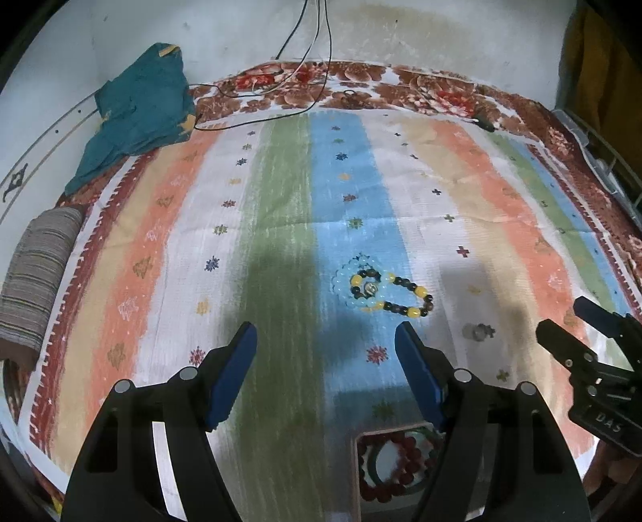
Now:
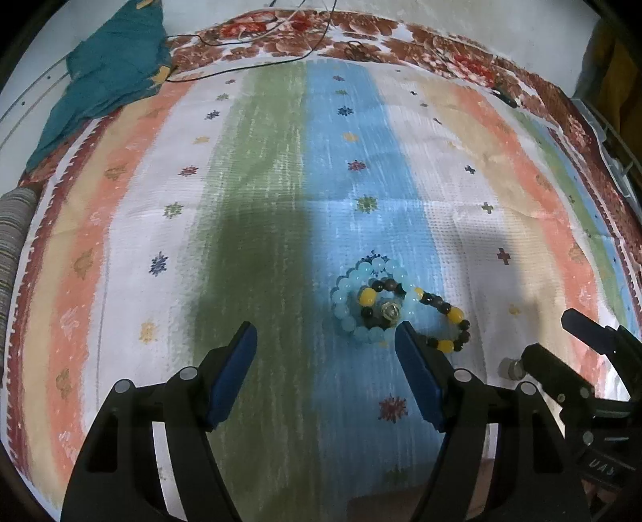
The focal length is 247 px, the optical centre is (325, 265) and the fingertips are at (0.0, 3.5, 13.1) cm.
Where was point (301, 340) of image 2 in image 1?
[311, 307]
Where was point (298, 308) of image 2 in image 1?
[310, 288]
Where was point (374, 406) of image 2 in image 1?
[363, 352]
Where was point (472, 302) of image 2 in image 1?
[435, 284]
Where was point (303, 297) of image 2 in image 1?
[313, 282]
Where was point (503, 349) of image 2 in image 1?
[465, 317]
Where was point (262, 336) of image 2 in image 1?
[285, 304]
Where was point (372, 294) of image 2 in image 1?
[359, 279]
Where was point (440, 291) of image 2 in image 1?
[409, 276]
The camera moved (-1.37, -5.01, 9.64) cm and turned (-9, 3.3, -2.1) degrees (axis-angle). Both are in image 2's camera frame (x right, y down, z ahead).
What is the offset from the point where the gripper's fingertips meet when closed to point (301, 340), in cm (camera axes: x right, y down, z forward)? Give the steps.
Same point in image 1: (311, 307)
Lens distortion: small
With the camera's turn undone = (311, 307) rotated by (9, -3.3, 2.1) degrees = (296, 267)
Parallax in y = 267 − 340 = -73 px
Pixels from centre = 267 − 265 = 2 px
Depth = (focal length × move down − pixels from centre × move ahead) ÷ parallax = (247 × (-5.01) − 2 × 9.64) ÷ (-73) = (-1237.47 − 19.28) ÷ (-73) = -1256.75 ÷ (-73) = 17.2 cm
Right of the camera ≈ -1.8 cm
Down from the camera ≈ 5.5 cm
From the fingertips = (right, down, depth) − fingertips = (-1.8, 5.5, 17.2) − (0.0, 3.5, 13.1) = (-1.8, 2.0, 4.1) cm
Between the fingers? no
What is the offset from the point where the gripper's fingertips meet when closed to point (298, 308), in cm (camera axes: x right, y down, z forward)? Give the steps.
Same point in image 1: (310, 288)
Lens distortion: small
With the camera's turn undone = (310, 288) rotated by (9, -3.3, 2.1) degrees = (296, 248)
Parallax in y = 248 − 308 = -60 px
Pixels from centre = 248 − 265 = -17 px
Depth = (focal length × move down − pixels from centre × move ahead) ÷ parallax = (247 × (-5.01) − (-17) × 9.64) ÷ (-60) = (-1237.47 − (-163.88)) ÷ (-60) = -1073.59 ÷ (-60) = 17.9 cm
Right of the camera = (x − centre x) × depth ÷ focal length = (298 − 325) × 17.9 ÷ 247 = -2.0 cm
Down from the camera = (y − centre y) × depth ÷ focal length = (308 − 265) × 17.9 ÷ 247 = 3.1 cm
From the fingertips = (right, down, depth) − fingertips = (-2.0, 3.1, 17.9) − (0.0, 3.5, 13.1) = (-2.0, -0.4, 4.8) cm
Between the fingers? no
